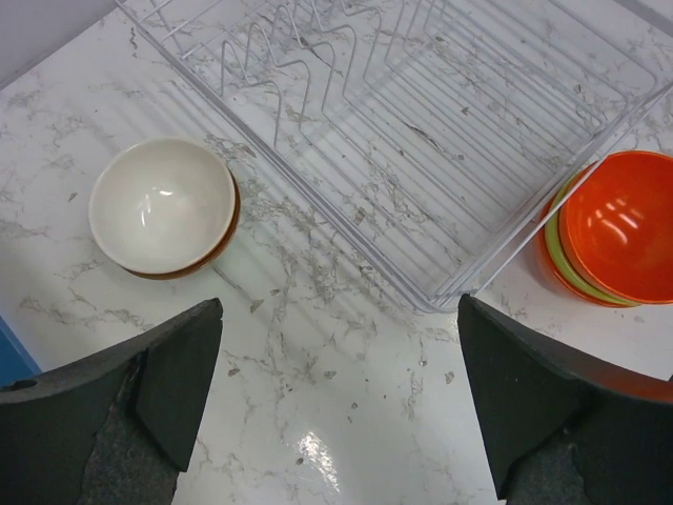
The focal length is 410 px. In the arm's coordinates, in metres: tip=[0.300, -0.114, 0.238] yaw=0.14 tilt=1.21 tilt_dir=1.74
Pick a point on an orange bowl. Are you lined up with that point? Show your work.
Orange bowl: pixel (615, 223)
Where the gripper would land if lowered straight down: (357, 358)
Error right in the image ≈ 0.205 m
Error up in the image ≈ 0.095 m
Image right, in the arm's axes = (cos(yaw), sin(yaw)) = (cos(0.14), sin(0.14)) = (0.990, 0.140)
Image up, in the arm's axes = (-sin(yaw), cos(yaw)) = (-0.140, 0.990)
Move = error right × image right + error up × image up = 0.205 × (0.990, 0.140) + 0.095 × (-0.140, 0.990) = (0.190, 0.123) m
Goal = tip + move = (0.300, -0.114) + (0.190, 0.123) = (0.490, 0.009) m
Distance to move = √(0.190² + 0.123²) = 0.226 m
Lined up (within 0.02 m)? 0.226 ≥ 0.02, so no
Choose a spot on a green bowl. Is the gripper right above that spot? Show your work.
Green bowl: pixel (552, 241)
Where the gripper would land if lowered straight down: (357, 358)
Error right in the image ≈ 0.151 m
Error up in the image ≈ 0.079 m
Image right, in the arm's axes = (cos(yaw), sin(yaw)) = (cos(0.14), sin(0.14)) = (0.990, 0.140)
Image up, in the arm's axes = (-sin(yaw), cos(yaw)) = (-0.140, 0.990)
Move = error right × image right + error up × image up = 0.151 × (0.990, 0.140) + 0.079 × (-0.140, 0.990) = (0.138, 0.099) m
Goal = tip + move = (0.300, -0.114) + (0.138, 0.099) = (0.438, -0.015) m
Distance to move = √(0.138² + 0.099²) = 0.170 m
Lined up (within 0.02 m)? 0.170 ≥ 0.02, so no
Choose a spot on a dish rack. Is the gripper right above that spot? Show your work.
Dish rack: pixel (428, 121)
Where the gripper would land if lowered straight down: (357, 358)
Error right in the image ≈ 0.079 m
Error up in the image ≈ 0.242 m
Image right, in the arm's axes = (cos(yaw), sin(yaw)) = (cos(0.14), sin(0.14)) = (0.990, 0.140)
Image up, in the arm's axes = (-sin(yaw), cos(yaw)) = (-0.140, 0.990)
Move = error right × image right + error up × image up = 0.079 × (0.990, 0.140) + 0.242 × (-0.140, 0.990) = (0.044, 0.251) m
Goal = tip + move = (0.300, -0.114) + (0.044, 0.251) = (0.344, 0.137) m
Distance to move = √(0.044² + 0.251²) = 0.255 m
Lined up (within 0.02 m)? 0.255 ≥ 0.02, so no
